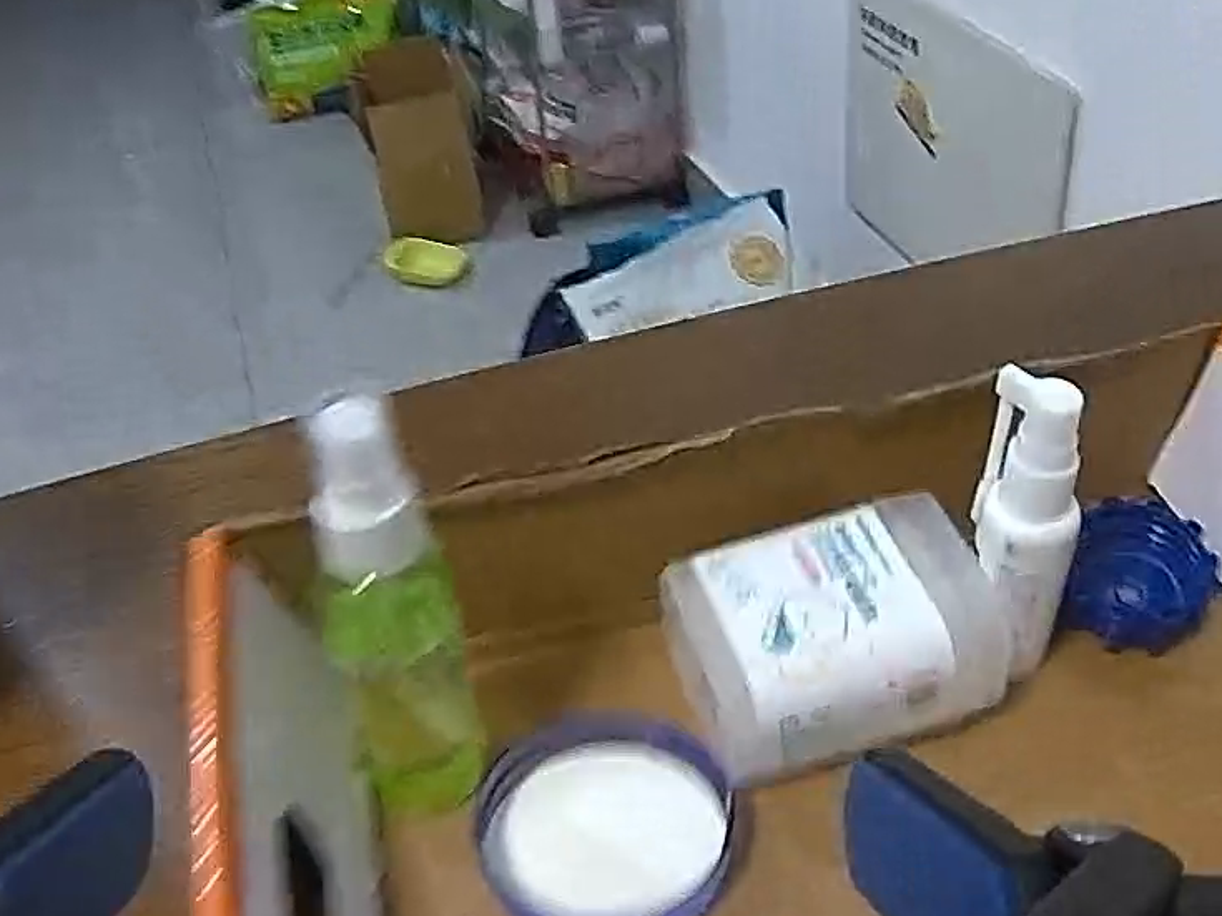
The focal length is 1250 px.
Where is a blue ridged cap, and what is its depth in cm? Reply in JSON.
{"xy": [1143, 576], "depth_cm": 34.5}
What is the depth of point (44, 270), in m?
2.244
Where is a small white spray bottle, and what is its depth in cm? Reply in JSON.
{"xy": [1029, 501], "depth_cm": 30.9}
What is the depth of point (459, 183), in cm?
204.4
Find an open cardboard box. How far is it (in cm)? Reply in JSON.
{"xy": [842, 458], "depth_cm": 35.7}
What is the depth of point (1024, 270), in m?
0.522
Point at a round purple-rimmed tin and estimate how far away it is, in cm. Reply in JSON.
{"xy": [614, 833], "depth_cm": 32.1}
